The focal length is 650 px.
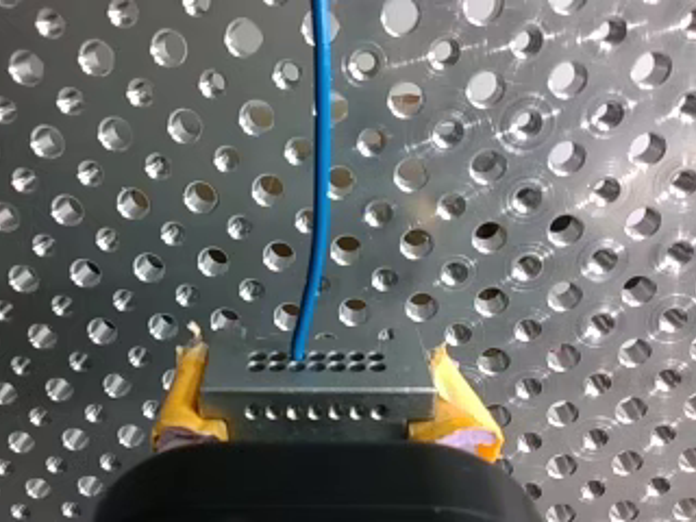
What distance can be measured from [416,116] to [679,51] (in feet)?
0.213

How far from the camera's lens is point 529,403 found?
207 mm

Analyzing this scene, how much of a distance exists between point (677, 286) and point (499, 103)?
74 mm

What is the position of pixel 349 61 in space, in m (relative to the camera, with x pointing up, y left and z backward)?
(0.051, 0.000, -0.171)

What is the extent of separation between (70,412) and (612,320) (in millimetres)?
175

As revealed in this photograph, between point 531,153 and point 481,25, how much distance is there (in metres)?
0.036

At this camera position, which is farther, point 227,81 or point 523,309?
point 523,309

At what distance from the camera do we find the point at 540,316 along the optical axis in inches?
7.71

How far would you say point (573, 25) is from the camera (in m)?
0.167

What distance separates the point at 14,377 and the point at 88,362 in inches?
1.04

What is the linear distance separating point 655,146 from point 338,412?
0.116 m

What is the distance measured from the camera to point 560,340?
0.198 metres

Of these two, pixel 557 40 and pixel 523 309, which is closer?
pixel 557 40

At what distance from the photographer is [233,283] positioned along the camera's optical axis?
19.6cm

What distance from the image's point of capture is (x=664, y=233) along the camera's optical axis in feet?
0.609

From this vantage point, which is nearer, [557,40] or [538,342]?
[557,40]

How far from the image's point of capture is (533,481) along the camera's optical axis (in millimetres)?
218

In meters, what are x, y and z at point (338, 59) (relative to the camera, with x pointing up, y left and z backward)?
(0.052, 0.003, -0.171)

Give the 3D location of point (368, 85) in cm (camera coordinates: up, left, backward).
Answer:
(4.6, -0.5, -17.3)

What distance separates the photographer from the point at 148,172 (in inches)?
7.24

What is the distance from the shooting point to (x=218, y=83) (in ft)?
0.579
